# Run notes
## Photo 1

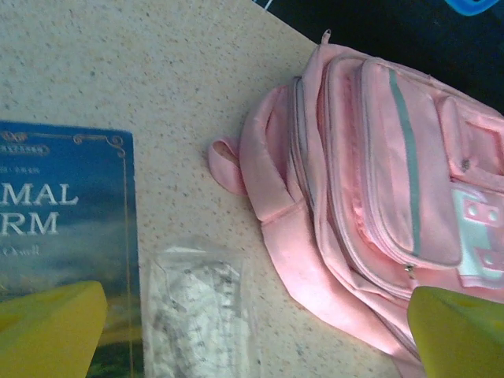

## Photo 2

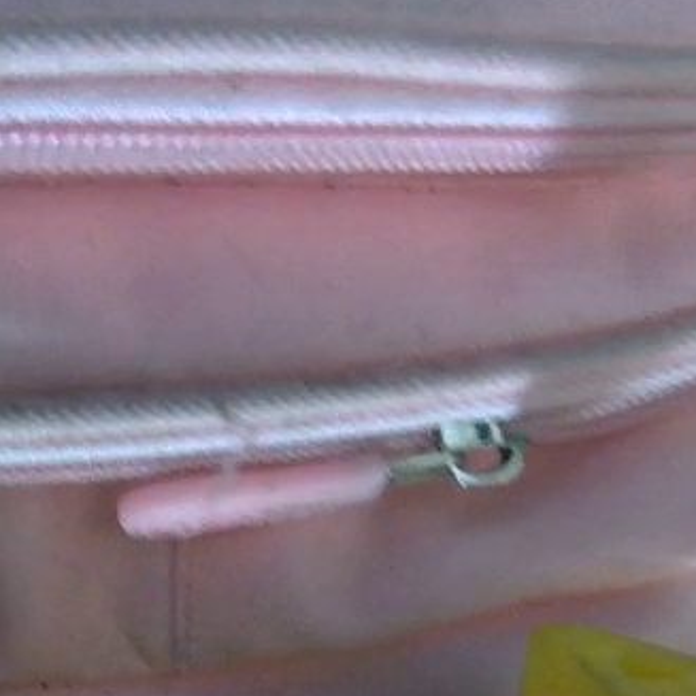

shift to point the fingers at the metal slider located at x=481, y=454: 0.03 m right and 0.02 m up
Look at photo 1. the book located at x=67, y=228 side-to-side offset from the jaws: 0.12 m left
